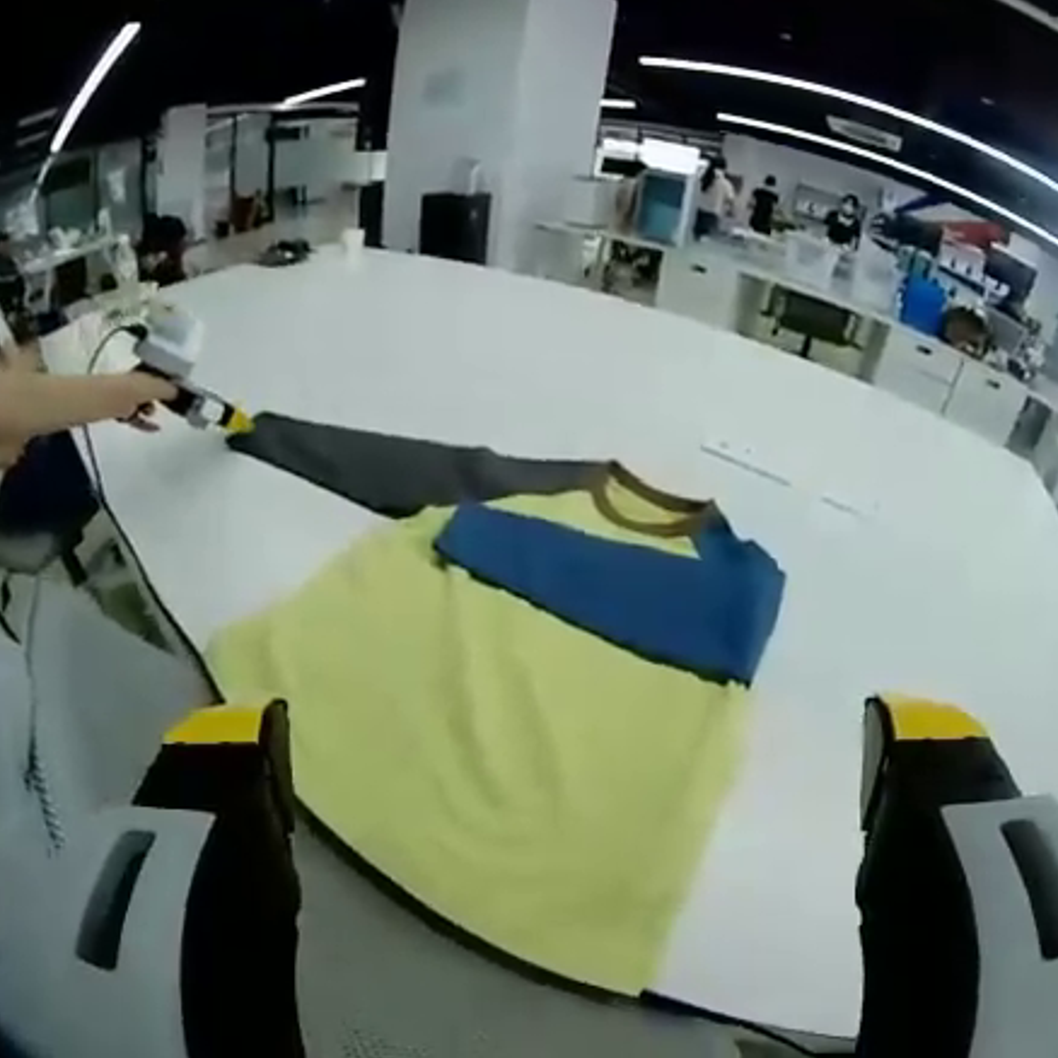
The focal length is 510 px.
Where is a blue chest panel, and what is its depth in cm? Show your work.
Location: (621, 583)
Edges: (453, 520), (776, 619)
Size in pixels = √((776 - 453)² + (619 - 520)²) = 338 px
True size ≈ 30.9 cm
Depth = focal length · true size / size in pixels = 510 · 30.9 / 338 = 46.6 cm
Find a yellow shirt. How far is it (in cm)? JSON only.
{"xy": [513, 747], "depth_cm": 30.0}
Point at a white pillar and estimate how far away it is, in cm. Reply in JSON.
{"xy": [501, 107], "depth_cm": 233.5}
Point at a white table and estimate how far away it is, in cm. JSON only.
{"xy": [902, 602], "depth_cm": 45.9}
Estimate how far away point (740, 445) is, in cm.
68.7
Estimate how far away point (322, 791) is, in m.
0.248
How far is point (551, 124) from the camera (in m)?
2.611
